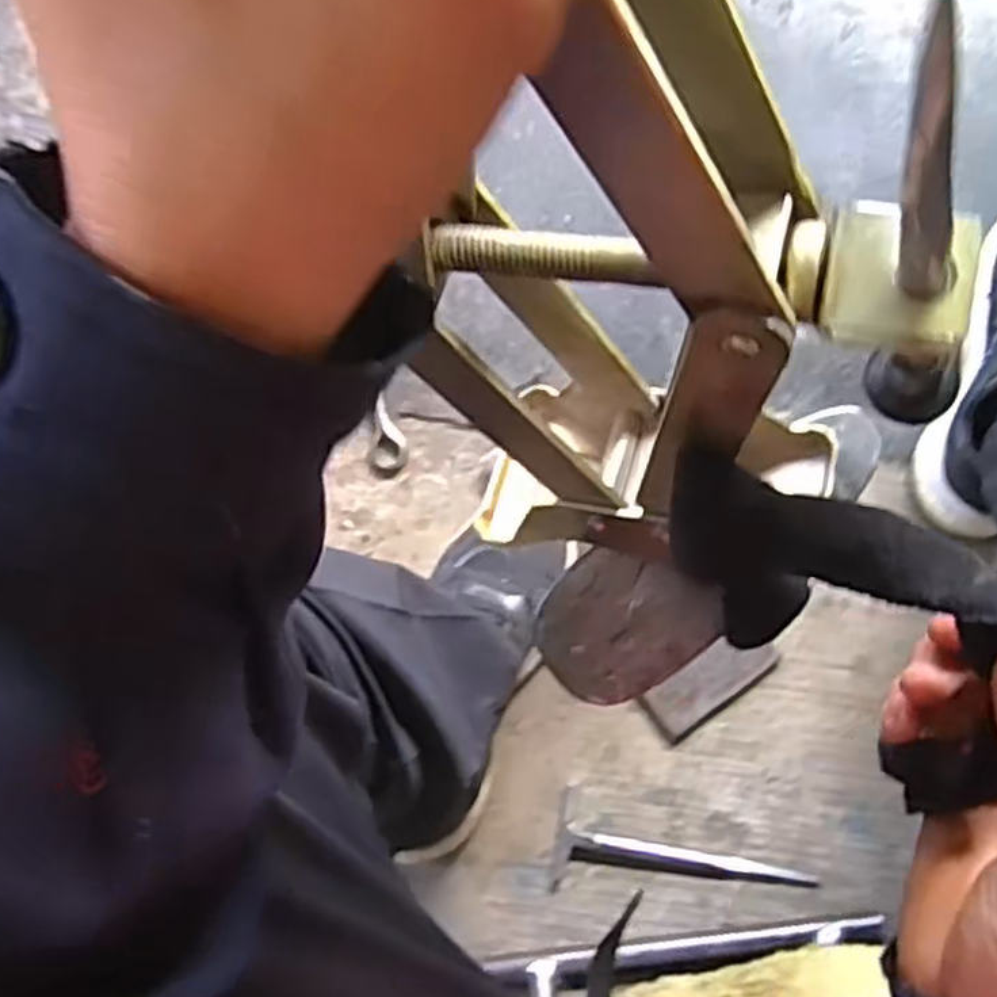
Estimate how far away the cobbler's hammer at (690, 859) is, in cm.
71.2
